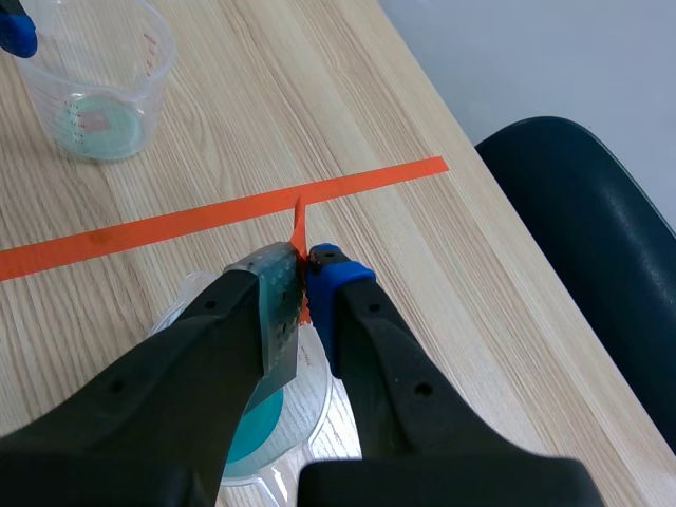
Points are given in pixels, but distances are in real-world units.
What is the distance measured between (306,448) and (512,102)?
0.990 metres

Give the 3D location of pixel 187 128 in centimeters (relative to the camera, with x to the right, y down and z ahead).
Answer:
(-13.1, -10.3, 34.4)

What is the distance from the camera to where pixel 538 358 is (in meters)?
0.390

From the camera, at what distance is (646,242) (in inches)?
17.63

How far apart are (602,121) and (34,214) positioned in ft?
3.852

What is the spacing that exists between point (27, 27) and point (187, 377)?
17.6cm

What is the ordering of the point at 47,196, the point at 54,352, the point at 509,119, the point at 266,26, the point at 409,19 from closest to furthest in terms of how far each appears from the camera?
the point at 54,352 → the point at 47,196 → the point at 266,26 → the point at 409,19 → the point at 509,119

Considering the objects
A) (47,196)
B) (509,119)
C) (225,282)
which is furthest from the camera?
(509,119)

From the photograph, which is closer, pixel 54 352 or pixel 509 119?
pixel 54 352

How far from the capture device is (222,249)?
0.309 meters

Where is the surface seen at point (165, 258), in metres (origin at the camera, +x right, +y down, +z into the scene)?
(-0.126, 0.005, 0.289)

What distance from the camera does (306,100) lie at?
416mm

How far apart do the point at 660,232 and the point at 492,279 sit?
212 mm

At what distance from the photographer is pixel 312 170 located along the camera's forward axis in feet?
1.243

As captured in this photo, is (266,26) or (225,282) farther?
(266,26)

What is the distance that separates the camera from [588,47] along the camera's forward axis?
2.853 ft

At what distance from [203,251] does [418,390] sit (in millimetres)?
262

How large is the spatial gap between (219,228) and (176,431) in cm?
26.2

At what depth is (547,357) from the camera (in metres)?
0.395

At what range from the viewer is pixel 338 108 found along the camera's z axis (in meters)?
0.431

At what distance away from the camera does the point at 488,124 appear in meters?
1.072

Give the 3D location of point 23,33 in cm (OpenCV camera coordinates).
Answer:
(-12.7, -8.7, 16.2)

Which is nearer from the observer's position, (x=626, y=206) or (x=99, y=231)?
(x=99, y=231)
